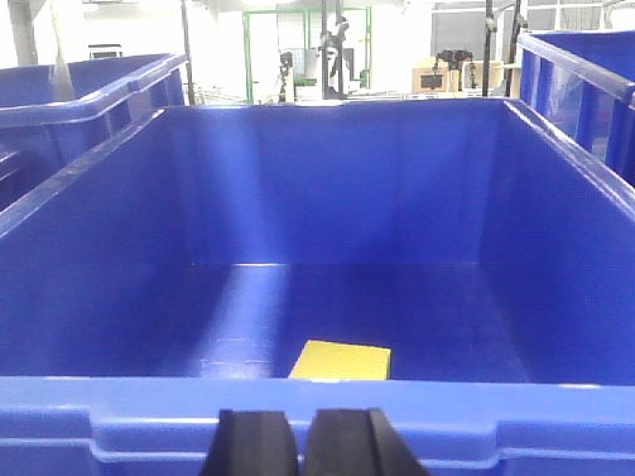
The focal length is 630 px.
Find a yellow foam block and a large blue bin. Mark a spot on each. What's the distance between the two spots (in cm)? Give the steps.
Yellow foam block: pixel (322, 359), depth ≈ 37.9 cm
Large blue bin: pixel (219, 239), depth ≈ 66.0 cm
Offset across the image ≈ 13.5 cm
Depth offset = 66.0 - 37.9 = 28.1 cm
Distance = √(offset across the image² + depth offset²) = √(13.5² + 28.1²) = 31.2 cm
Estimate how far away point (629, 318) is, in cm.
31.3
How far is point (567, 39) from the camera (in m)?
0.923
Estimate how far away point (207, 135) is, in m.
0.620
